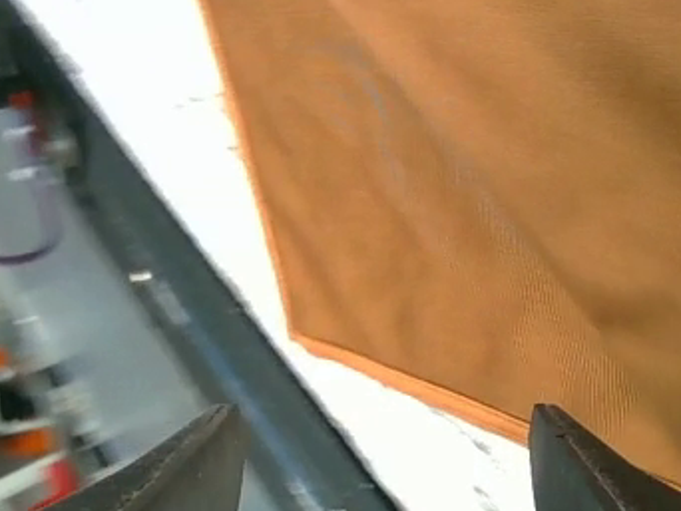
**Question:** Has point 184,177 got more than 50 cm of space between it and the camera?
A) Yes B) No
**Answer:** B

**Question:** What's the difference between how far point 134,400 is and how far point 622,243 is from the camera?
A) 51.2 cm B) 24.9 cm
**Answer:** A

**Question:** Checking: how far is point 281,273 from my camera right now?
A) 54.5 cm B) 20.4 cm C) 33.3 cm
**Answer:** C

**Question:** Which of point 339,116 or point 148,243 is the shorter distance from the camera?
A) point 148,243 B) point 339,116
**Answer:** B

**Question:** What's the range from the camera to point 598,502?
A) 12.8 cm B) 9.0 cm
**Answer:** B

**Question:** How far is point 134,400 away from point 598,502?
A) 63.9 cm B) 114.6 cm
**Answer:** A

